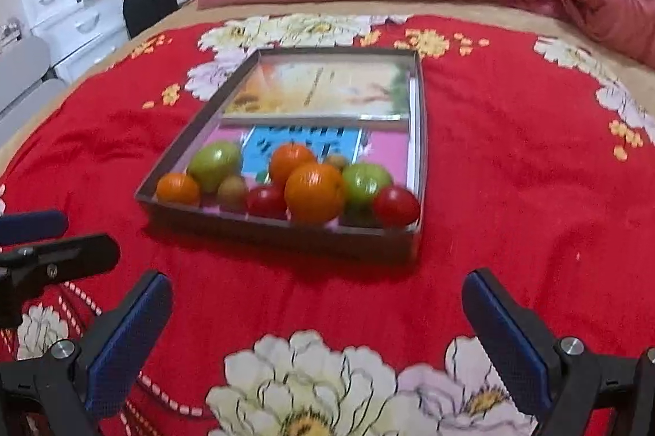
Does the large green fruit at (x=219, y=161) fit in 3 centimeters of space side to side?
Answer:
Nope
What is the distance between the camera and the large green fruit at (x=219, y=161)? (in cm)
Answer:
Approx. 28 centimeters
